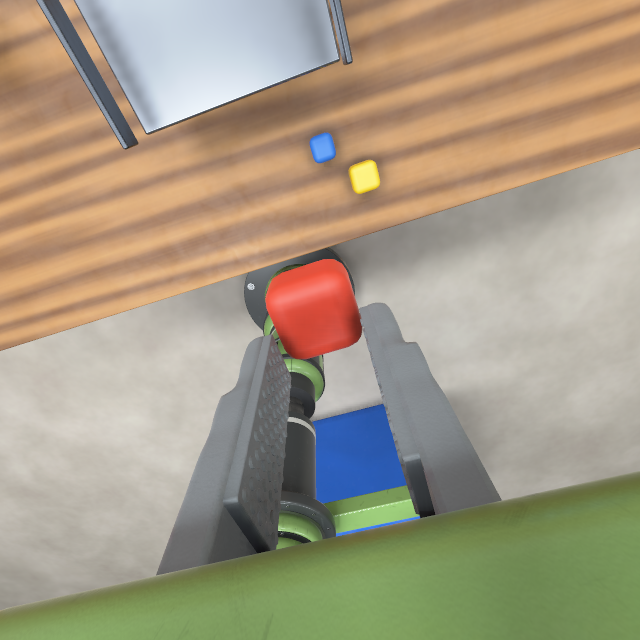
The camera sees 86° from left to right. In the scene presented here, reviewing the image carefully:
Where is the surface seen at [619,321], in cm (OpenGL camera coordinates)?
(124.4, -0.6, -142.8)

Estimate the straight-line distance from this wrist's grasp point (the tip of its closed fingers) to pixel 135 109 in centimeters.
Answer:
36.2

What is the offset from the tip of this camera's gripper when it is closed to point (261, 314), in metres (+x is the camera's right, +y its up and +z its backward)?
(-0.228, 0.025, -1.187)

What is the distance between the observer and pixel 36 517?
6.384ft

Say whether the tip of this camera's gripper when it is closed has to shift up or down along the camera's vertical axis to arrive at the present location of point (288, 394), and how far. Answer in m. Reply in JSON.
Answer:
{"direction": "down", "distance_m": 0.024}

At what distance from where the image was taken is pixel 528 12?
15.41 inches

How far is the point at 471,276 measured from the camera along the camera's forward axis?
4.349 feet

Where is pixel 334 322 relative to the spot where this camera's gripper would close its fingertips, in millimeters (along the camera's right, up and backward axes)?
(4, 3, 17)

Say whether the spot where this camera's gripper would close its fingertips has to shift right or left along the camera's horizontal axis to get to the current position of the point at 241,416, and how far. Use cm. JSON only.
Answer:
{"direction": "left", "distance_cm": 2.2}

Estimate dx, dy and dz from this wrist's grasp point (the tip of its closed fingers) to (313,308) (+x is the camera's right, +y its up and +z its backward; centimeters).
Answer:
(-0.3, 0.8, 2.0)

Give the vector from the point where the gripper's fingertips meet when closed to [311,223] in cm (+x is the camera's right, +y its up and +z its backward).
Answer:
(-1.3, 14.3, -34.9)

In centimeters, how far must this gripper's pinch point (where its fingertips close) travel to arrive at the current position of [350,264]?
117.4

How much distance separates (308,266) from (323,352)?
0.035 metres

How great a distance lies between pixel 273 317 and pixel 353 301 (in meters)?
0.031

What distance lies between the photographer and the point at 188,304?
4.457ft

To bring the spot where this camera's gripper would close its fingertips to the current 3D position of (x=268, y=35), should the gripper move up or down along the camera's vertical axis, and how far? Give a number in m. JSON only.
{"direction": "up", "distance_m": 0.277}

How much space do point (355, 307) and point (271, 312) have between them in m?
0.032

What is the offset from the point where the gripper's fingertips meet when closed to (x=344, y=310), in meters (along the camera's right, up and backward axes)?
(0.008, 0.007, 0.019)

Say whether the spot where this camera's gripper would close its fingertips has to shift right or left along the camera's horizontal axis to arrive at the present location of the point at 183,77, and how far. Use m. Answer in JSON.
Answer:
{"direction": "left", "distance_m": 0.138}

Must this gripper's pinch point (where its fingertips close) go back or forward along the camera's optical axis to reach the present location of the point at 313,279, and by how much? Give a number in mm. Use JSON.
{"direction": "back", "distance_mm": 21}
